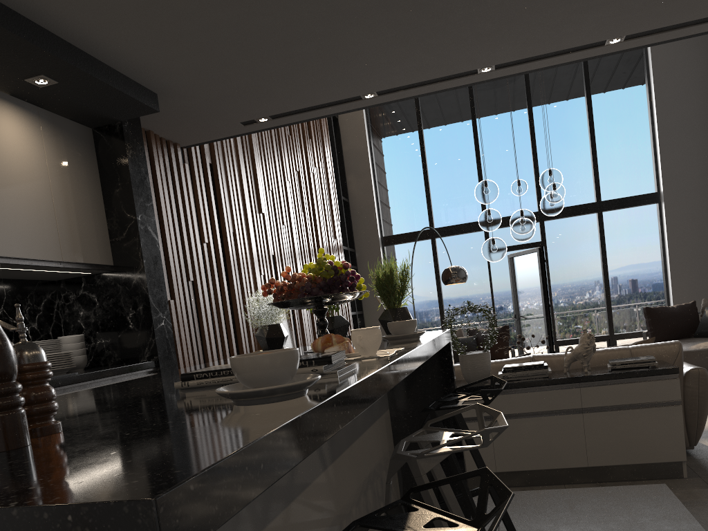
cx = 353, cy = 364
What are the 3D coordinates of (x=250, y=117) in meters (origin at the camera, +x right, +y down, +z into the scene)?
(-0.68, -1.63, 4.01)

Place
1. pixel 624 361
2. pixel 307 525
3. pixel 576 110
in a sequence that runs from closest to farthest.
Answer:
pixel 307 525
pixel 624 361
pixel 576 110

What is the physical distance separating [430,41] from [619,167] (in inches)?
281

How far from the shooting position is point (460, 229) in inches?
385

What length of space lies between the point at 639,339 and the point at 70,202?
855 centimetres

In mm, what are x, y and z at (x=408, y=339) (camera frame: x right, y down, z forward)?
(183, -83, 2011)

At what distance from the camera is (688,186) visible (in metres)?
8.78

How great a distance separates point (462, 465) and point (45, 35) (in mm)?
2560

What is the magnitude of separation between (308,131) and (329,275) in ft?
20.0

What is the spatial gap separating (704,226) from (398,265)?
4578 mm

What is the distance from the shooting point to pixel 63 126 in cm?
331

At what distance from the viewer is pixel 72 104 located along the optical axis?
10.4 feet

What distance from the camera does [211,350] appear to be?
451 centimetres

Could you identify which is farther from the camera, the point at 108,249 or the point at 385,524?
the point at 108,249

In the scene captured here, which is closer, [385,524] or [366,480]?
[385,524]

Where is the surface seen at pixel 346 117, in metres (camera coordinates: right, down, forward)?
(-0.12, -4.02, 9.87)

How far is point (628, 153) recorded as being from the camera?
917cm

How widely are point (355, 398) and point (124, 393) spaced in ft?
2.23

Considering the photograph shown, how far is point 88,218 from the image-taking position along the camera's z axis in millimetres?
3435

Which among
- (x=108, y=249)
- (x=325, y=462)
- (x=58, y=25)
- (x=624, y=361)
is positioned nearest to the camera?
(x=325, y=462)

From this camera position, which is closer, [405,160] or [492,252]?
[492,252]

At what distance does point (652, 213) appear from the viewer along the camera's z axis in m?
9.18

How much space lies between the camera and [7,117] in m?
2.93
